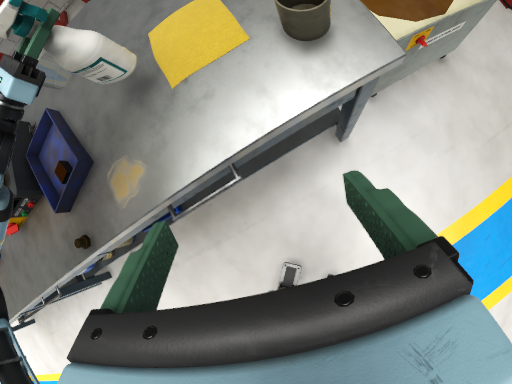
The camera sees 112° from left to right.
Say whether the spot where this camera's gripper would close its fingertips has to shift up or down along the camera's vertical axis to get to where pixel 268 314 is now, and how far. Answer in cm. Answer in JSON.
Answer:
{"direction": "down", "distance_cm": 1.7}

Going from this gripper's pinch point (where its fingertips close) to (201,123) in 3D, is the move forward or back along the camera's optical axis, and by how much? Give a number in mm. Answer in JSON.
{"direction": "forward", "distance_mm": 302}

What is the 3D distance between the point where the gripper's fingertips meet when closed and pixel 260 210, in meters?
1.155

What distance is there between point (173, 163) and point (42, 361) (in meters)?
3.655

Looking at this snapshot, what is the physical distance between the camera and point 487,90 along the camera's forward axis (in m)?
0.977

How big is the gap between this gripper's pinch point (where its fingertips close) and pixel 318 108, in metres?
0.334

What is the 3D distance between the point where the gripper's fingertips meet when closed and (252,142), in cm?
29.6

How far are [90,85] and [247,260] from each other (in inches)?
42.25

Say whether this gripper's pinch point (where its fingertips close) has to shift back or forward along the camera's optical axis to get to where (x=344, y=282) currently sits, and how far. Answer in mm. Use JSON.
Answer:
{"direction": "back", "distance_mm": 93}

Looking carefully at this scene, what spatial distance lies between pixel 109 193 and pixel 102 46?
313mm

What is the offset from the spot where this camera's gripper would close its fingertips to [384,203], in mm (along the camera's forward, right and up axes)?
(-49, 55, 7)

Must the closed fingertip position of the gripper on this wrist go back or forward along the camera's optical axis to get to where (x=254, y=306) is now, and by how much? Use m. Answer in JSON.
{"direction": "back", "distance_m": 0.092}

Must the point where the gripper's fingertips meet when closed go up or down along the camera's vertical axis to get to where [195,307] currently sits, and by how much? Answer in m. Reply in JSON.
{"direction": "down", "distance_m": 0.019}

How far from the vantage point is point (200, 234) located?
4.553 ft

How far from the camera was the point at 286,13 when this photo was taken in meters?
0.337

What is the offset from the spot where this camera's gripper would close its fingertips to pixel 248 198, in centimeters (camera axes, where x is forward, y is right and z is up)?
(116.6, -3.7, -2.1)

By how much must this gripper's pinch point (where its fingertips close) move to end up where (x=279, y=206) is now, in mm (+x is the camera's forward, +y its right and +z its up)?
(1128, 115, -59)

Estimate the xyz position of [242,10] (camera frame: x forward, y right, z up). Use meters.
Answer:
(0.433, -0.027, 0.358)

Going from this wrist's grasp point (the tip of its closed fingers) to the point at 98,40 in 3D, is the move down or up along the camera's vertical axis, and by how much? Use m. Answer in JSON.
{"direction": "up", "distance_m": 0.242}

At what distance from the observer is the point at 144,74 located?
1.600 feet
